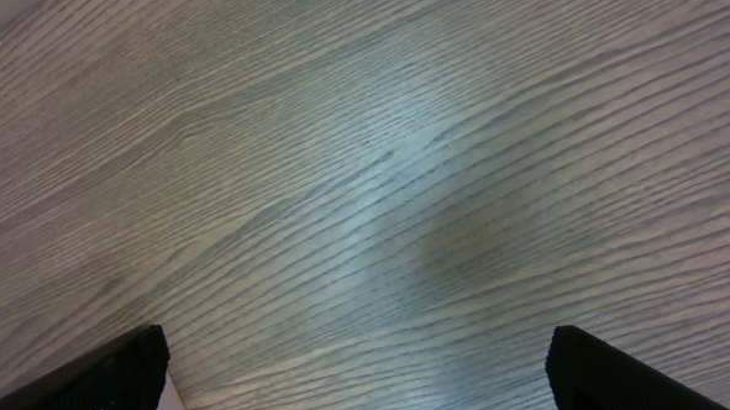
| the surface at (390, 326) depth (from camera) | 31.0 centimeters |
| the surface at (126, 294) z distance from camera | 34.4 centimeters |
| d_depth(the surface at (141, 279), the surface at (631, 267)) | 5.8 centimeters |
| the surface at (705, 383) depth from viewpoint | 27.9 centimeters |
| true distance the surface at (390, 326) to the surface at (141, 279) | 21.9 centimeters |
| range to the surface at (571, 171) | 28.5 centimeters |
